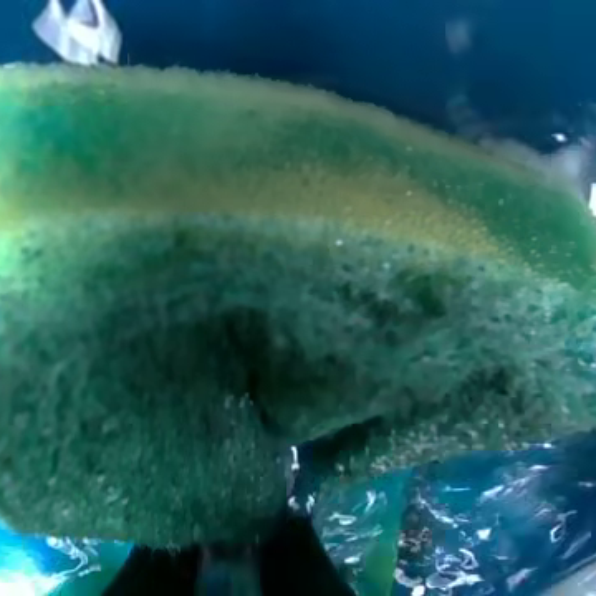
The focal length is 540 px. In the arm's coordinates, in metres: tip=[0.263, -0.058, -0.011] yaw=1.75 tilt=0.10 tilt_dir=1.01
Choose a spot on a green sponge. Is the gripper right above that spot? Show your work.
Green sponge: pixel (254, 273)
Spot straight below the gripper: (229, 488)
Offset right in the image ≈ 0.002 m
Offset up in the image ≈ 0.050 m
Image right, in the arm's axes = (cos(yaw), sin(yaw)) = (cos(1.75), sin(1.75)) = (-0.178, 0.984)
Image up, in the arm's axes = (-sin(yaw), cos(yaw)) = (-0.984, -0.178)
Move = offset right × image right + offset up × image up = 0.002 × (-0.178, 0.984) + 0.050 × (-0.984, -0.178) = (-0.050, -0.007) m
Goal = tip + move = (0.263, -0.058) + (-0.050, -0.007) = (0.213, -0.065) m
Length of the move = √((-0.050)² + (-0.007)²) = 0.050 m
Lined up (within 0.02 m)? 0.050 ≥ 0.02, so no
